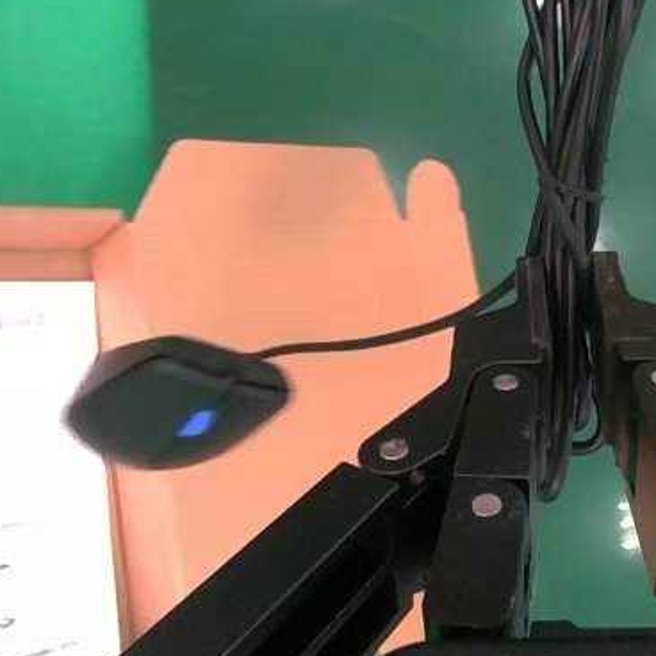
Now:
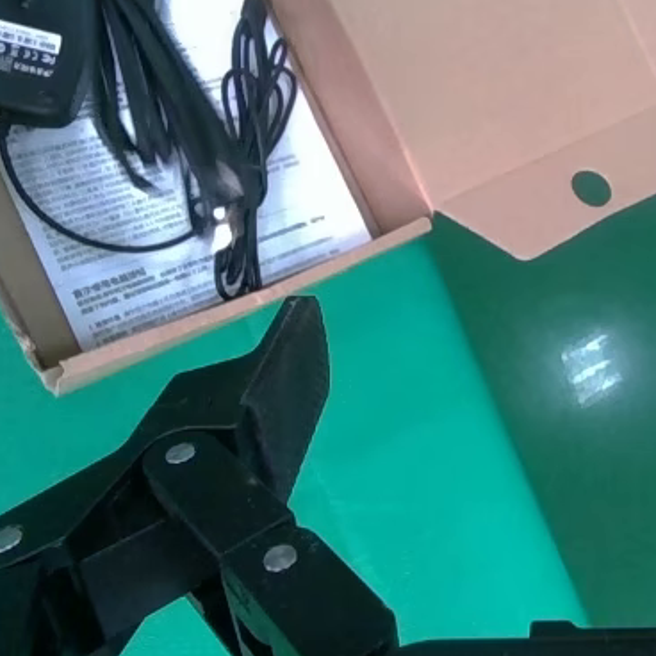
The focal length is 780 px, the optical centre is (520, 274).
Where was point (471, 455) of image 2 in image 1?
out of view
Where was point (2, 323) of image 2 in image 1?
out of view
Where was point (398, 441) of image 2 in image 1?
out of view
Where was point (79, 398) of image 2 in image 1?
out of view
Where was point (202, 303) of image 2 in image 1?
out of view
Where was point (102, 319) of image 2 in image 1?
out of view
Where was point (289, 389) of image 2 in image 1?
on the gripper
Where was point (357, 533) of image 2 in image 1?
out of view
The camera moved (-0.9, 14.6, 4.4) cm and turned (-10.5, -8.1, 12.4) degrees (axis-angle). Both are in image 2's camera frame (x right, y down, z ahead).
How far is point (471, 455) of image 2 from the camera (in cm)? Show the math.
Same point in image 1: out of view, so can't triangulate
Estimated depth ≈ 43.1 cm
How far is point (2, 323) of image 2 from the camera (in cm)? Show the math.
Same point in image 1: out of view, so can't triangulate
Estimated depth ≈ 32.9 cm
